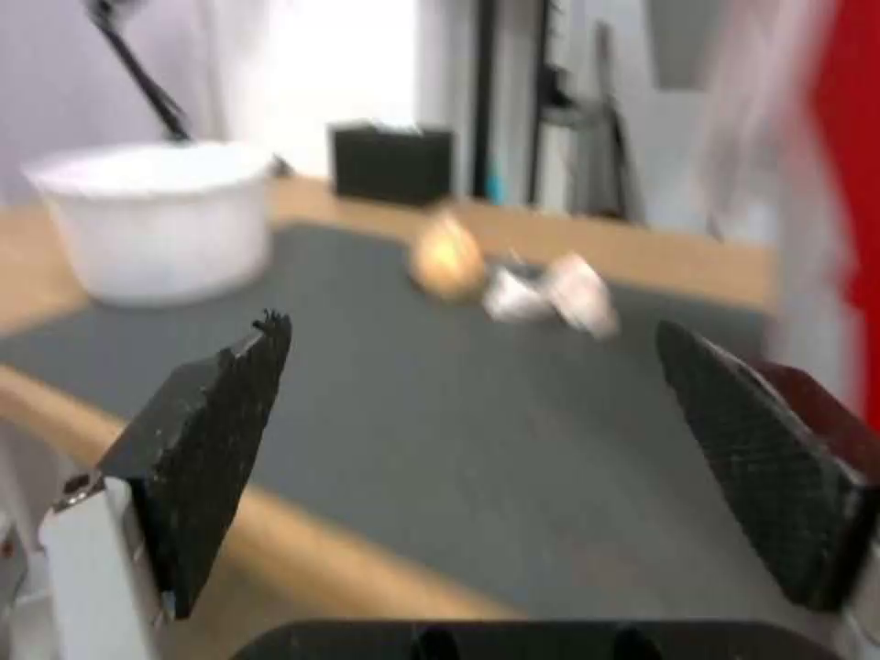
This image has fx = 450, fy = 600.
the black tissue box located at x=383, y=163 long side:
21.6 cm.
